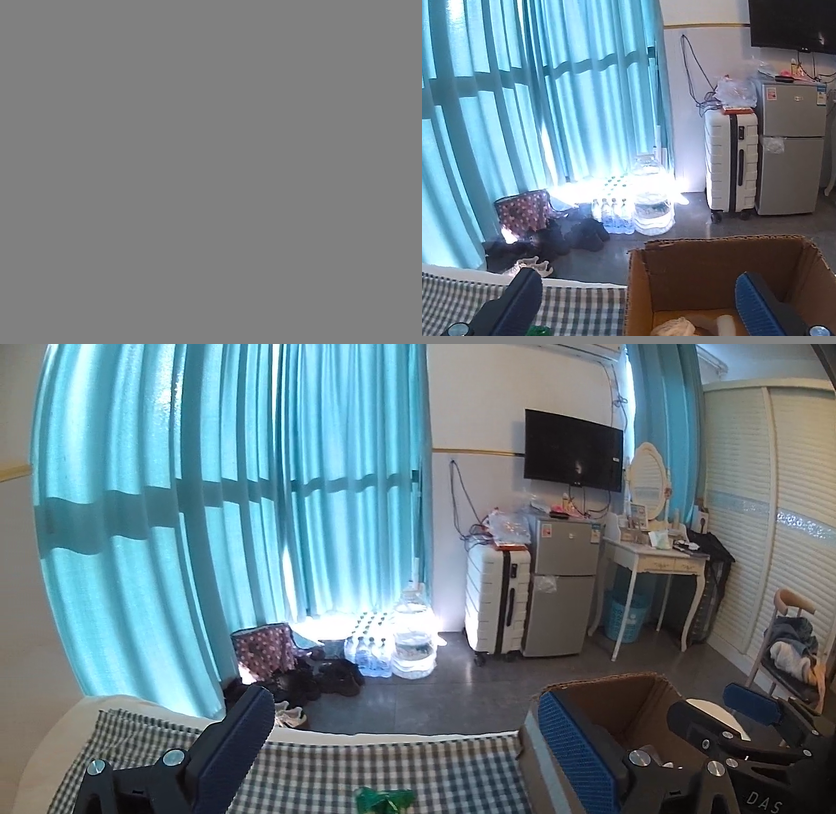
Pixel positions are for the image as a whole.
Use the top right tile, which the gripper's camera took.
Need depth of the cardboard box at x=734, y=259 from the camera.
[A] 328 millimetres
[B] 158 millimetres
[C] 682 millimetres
A
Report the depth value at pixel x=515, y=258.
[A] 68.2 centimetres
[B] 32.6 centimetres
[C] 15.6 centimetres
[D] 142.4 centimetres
D
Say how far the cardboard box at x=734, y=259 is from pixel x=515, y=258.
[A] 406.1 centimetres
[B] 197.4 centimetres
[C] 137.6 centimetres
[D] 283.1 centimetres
C
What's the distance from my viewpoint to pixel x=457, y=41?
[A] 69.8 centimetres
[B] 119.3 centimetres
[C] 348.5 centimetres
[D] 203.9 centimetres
B
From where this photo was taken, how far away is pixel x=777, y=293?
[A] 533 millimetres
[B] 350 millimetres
B
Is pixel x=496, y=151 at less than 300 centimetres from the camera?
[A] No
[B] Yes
B
